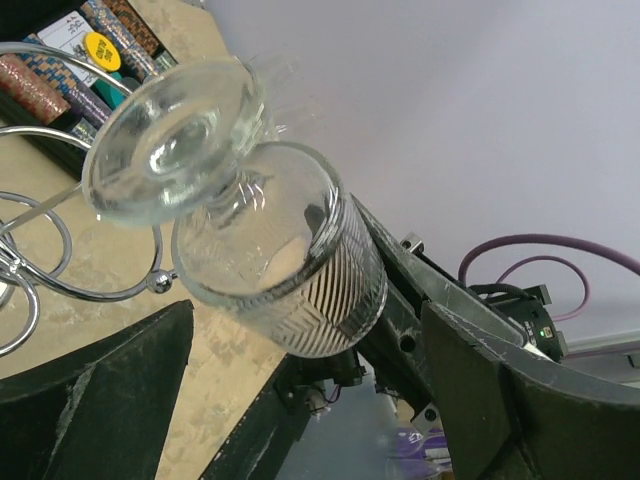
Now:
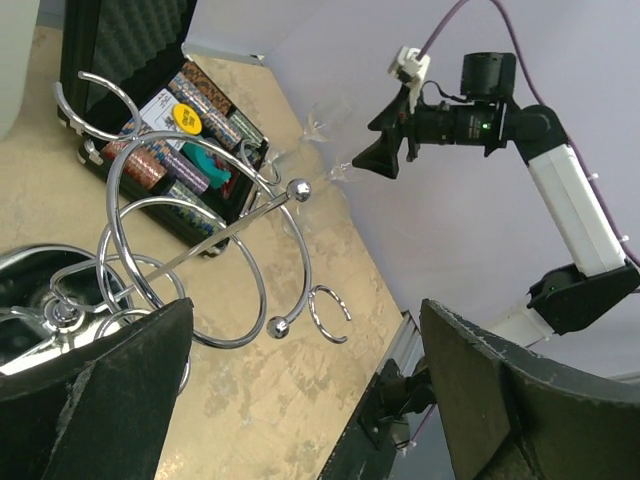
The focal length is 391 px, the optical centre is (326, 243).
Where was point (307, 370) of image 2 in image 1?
[223, 334]
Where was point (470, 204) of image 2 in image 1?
[404, 181]
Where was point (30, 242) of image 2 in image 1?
out of view
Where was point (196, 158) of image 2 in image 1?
[111, 99]
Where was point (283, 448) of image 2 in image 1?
[189, 411]
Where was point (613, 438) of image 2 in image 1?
on the gripper
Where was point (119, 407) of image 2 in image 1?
on the gripper
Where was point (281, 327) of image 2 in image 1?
[162, 281]
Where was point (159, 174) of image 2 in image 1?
[60, 109]
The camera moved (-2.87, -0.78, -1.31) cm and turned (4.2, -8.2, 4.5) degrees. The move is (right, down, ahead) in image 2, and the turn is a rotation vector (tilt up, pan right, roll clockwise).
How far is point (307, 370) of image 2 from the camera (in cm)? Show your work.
Match in image 1: (223, 334)
Lens distortion: small
Without the rotation = (223, 334) rotated by (-4.2, 8.2, -4.5) degrees = (288, 368)
Disparity in x = 288 - 307 = -19 px
Pixels from centre = 288 - 326 = -38 px
Depth = (focal length · move right - pixels from centre · move ahead) / disparity = (391 · (-2.87) - (-38) · (-1.31)) / (-19) = (-1122.17 - 49.78) / (-19) = -1171.95 / (-19) = 61.7 cm
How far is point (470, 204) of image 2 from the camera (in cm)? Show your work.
Match in image 1: (404, 181)
Lens distortion: small
Without the rotation = (404, 181) rotated by (-4.2, 8.2, -4.5) degrees = (459, 200)
Disparity in x = 459 - 470 = -11 px
Pixels from centre = 459 - 326 = 133 px
Depth = (focal length · move right - pixels from centre · move ahead) / disparity = (391 · (-2.87) - 133 · (-1.31)) / (-11) = (-1122.17 - (-174.23)) / (-11) = -947.94 / (-11) = 86.2 cm
